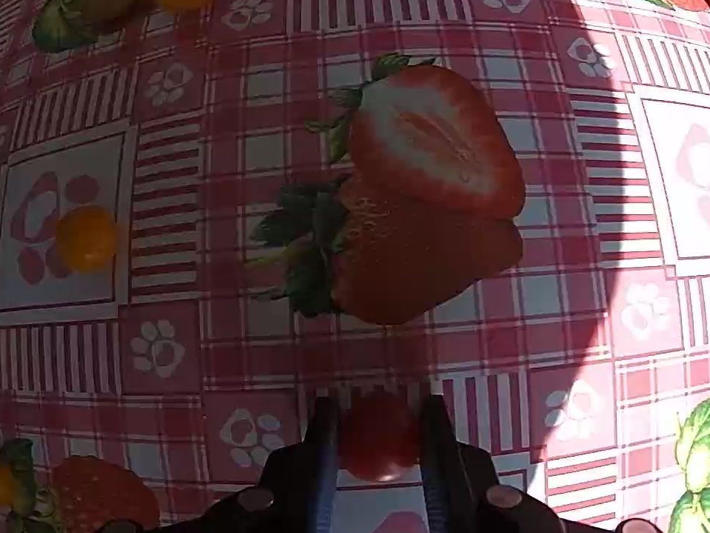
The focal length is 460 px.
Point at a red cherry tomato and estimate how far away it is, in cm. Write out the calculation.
Position in the image: (379, 436)
Endpoints: (377, 482), (382, 388)
Span in the image = √((382 − 377)² + (482 − 388)²) = 94 px
Real span ≈ 2.6 cm
Depth = focal length × real span / span in the image = 460 × 2.6 / 94 = 12.7 cm
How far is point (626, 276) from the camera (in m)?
0.131
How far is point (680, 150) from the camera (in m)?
0.136
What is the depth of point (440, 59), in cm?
14.0
